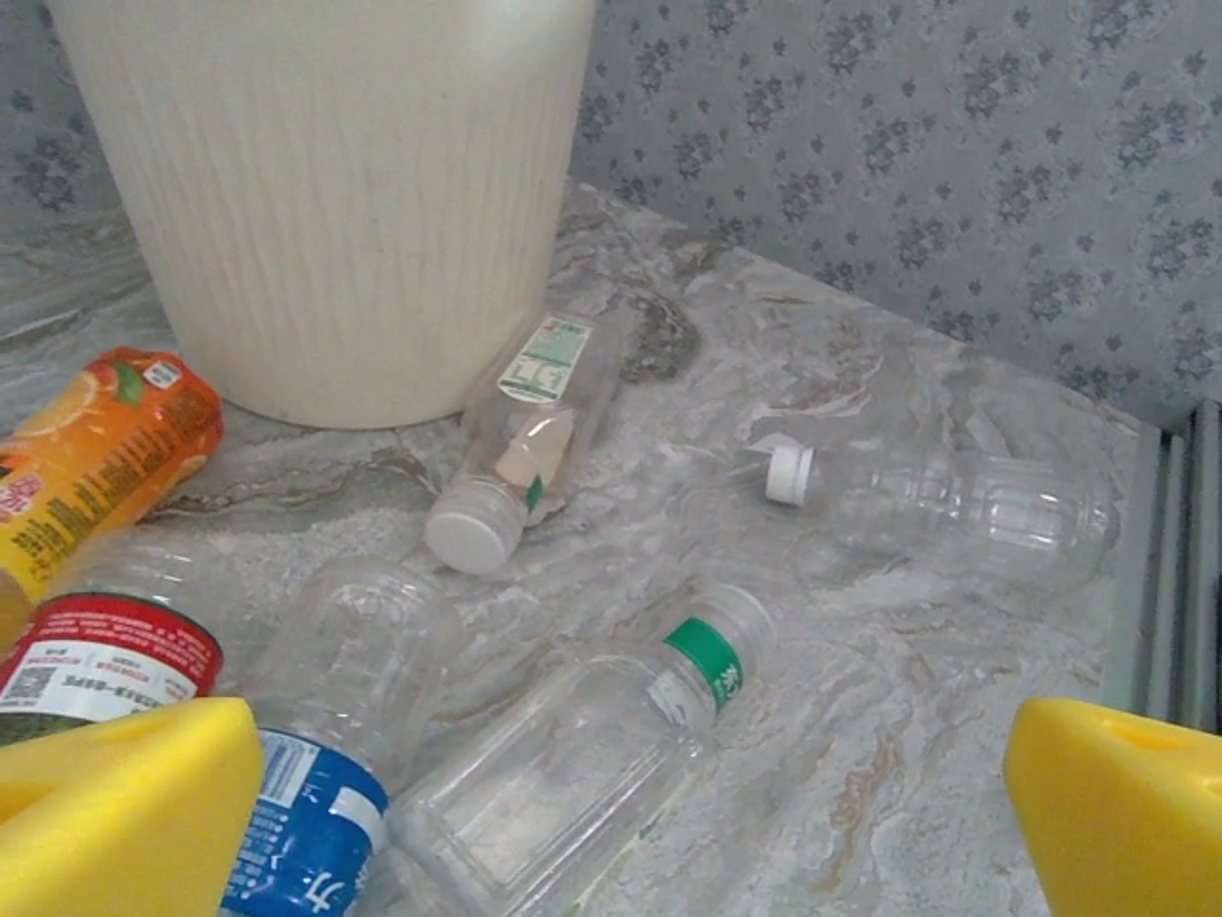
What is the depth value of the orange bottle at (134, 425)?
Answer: Roughly 316 mm
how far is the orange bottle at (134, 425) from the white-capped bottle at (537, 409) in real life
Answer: Roughly 173 mm
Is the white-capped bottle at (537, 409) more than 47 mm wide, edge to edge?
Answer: Yes
